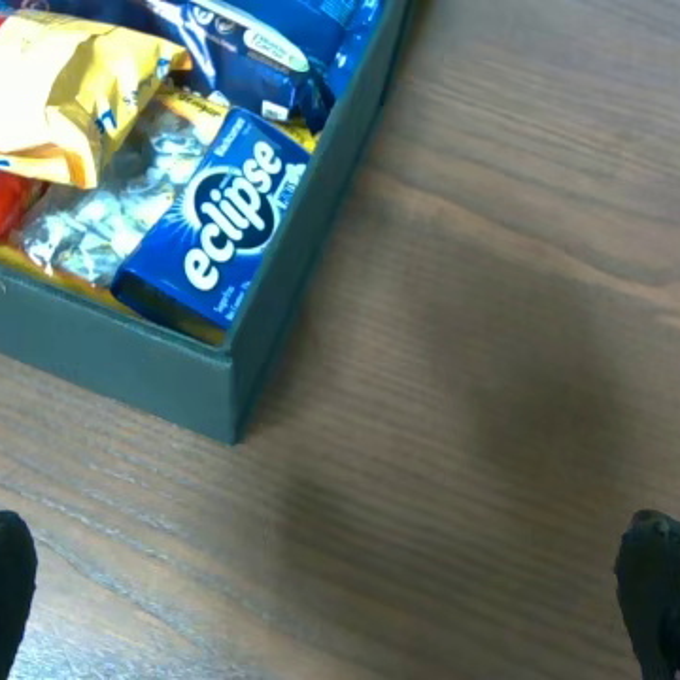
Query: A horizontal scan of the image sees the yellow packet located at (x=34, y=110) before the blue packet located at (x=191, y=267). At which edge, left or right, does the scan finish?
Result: right
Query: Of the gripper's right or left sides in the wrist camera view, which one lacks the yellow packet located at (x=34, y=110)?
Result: right
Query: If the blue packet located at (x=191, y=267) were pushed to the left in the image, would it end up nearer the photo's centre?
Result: no
